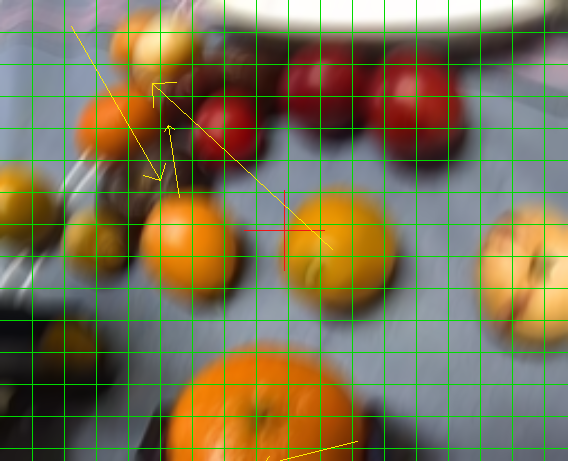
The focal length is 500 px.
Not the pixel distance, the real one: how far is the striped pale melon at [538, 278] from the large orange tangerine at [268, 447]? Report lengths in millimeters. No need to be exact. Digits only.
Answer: 90
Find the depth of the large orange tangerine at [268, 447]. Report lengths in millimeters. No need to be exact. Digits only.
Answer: 89
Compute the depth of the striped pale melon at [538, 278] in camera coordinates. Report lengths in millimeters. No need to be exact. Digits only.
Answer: 128
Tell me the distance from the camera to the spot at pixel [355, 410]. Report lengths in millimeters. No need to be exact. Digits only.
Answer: 102
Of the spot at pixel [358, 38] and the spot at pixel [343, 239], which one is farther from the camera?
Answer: spot at pixel [358, 38]
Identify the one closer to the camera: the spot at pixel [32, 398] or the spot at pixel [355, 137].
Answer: spot at pixel [32, 398]
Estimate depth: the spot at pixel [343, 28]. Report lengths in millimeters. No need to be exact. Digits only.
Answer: 198
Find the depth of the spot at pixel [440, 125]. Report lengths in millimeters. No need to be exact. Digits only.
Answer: 167
